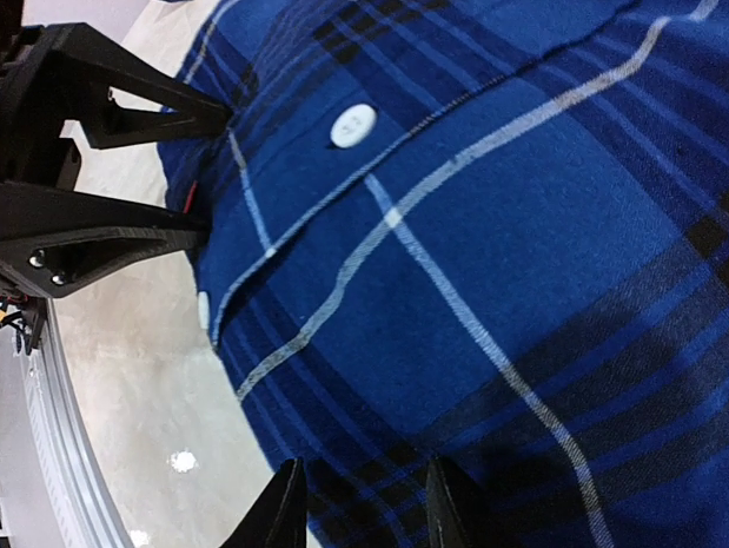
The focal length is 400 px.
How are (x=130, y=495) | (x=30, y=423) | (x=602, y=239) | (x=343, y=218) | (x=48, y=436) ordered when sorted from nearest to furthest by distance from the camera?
1. (x=602, y=239)
2. (x=343, y=218)
3. (x=130, y=495)
4. (x=48, y=436)
5. (x=30, y=423)

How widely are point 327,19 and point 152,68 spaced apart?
0.247 ft

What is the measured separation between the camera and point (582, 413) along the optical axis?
0.064 m

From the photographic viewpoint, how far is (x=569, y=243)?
0.065 m

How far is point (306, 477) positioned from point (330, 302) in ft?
0.166

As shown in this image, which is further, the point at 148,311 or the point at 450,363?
the point at 148,311

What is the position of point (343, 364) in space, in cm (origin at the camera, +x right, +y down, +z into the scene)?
(-0.5, 2.2, 9.4)

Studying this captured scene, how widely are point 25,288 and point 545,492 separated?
18.4 cm

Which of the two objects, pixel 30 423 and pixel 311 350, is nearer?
pixel 311 350

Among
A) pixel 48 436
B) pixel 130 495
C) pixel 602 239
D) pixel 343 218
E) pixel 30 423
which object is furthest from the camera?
pixel 30 423

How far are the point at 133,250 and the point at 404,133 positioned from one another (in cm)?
11.1

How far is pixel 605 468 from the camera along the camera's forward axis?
0.061 meters

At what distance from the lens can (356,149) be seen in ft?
0.298

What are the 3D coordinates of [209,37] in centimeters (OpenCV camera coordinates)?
(-7.1, -10.8, 15.3)

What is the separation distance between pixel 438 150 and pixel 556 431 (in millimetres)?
61

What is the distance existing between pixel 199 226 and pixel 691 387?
0.143m

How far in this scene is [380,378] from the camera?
0.088 meters

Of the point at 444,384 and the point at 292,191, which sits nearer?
the point at 444,384

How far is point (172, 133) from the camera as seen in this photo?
15.8 centimetres

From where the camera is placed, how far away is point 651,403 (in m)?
0.056

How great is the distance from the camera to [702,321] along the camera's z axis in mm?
52

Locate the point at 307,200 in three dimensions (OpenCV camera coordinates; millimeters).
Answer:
(-14, -18, 97)

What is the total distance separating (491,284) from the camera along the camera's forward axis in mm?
73
